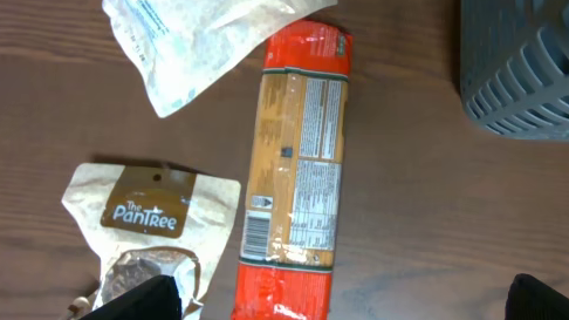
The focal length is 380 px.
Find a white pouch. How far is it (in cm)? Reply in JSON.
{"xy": [194, 11], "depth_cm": 35.9}
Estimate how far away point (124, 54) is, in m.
0.396
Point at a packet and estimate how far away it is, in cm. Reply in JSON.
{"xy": [286, 264], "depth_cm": 34.3}
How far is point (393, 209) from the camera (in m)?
0.376
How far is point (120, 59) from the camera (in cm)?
39.6
